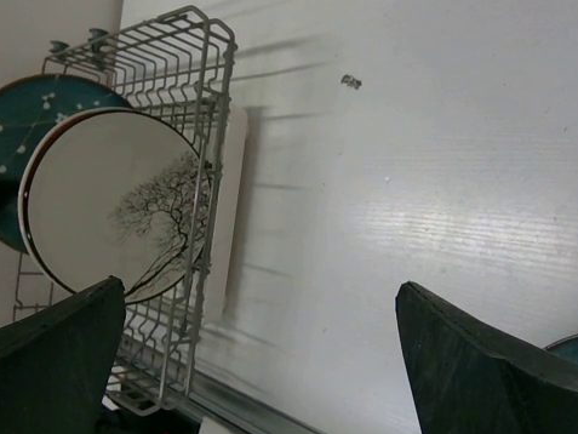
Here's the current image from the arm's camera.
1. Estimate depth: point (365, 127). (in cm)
~51.5 centimetres
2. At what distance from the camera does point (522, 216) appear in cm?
~40.4 centimetres
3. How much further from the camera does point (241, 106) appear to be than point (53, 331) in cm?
~54.7 centimetres
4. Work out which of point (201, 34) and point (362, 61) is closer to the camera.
Point (362, 61)
